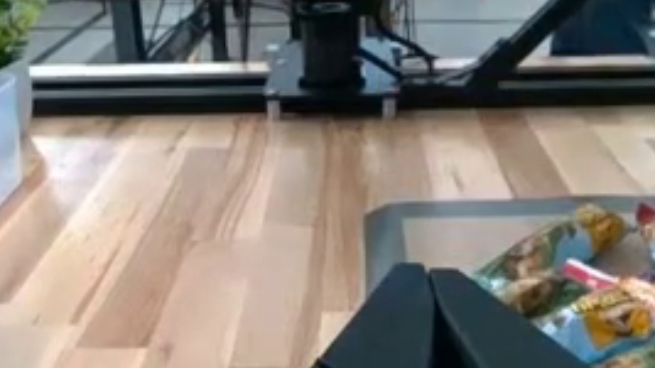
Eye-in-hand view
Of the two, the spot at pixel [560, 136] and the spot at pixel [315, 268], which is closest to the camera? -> the spot at pixel [315, 268]
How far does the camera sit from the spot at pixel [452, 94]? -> around 748 mm
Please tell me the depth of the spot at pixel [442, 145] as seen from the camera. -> around 676 mm
